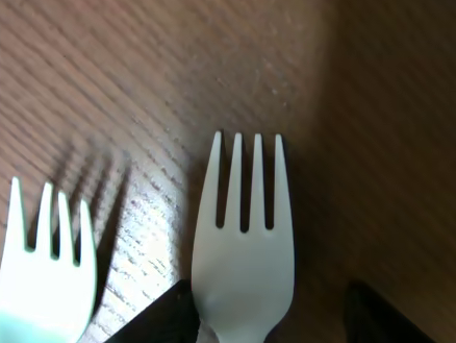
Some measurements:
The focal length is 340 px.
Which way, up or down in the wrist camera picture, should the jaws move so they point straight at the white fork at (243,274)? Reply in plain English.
Per the wrist feed, pointing the jaws at the white fork at (243,274) needs a move up.
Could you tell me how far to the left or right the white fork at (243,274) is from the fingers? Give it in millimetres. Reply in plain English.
Centering the tool tip on the white fork at (243,274) calls for a sideways translation of 6 mm left.
